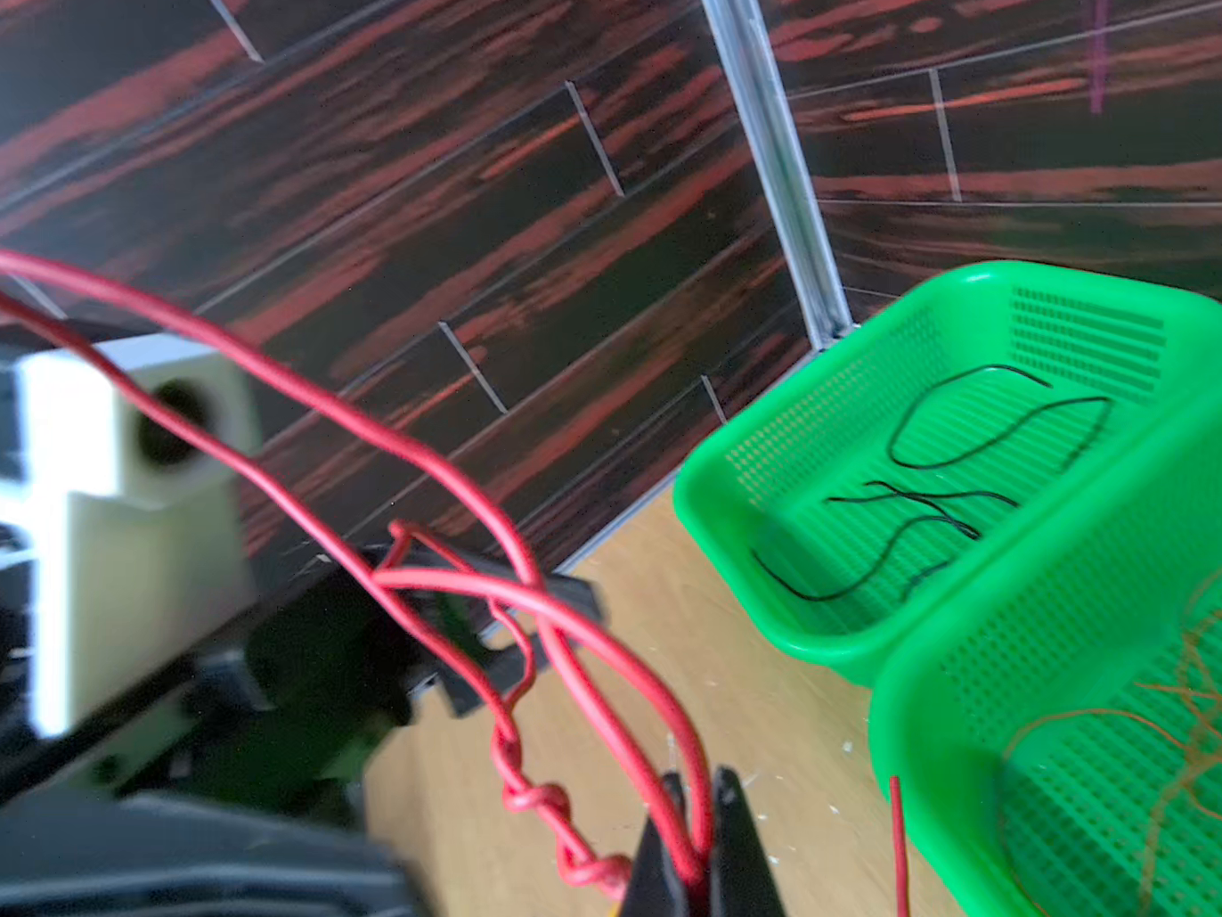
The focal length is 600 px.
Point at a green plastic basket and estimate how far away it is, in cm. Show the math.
Location: (1118, 339)
Edge pixels: (742, 602), (1112, 277)
Apparent span = √((1112 − 742)² + (602 − 277)²) = 492 px
Physical span ≈ 37.2 cm
Depth = focal length × physical span / apparent span = 600 × 37.2 / 492 = 45.4 cm
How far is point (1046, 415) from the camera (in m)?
0.517
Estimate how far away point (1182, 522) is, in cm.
35.4
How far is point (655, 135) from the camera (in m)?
0.653
